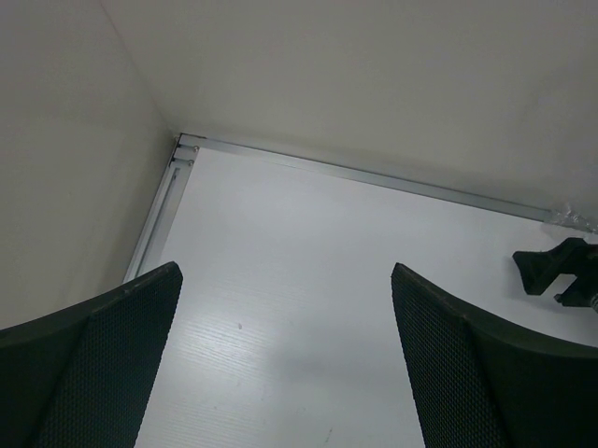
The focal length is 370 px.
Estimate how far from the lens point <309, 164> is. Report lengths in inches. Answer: 25.8in.
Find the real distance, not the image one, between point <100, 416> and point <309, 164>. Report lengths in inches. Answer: 23.3in.
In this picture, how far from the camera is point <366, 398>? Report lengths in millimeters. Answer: 529mm.
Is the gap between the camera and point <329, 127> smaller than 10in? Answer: No.
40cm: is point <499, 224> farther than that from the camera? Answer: Yes.
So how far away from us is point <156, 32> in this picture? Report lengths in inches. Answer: 17.5in.
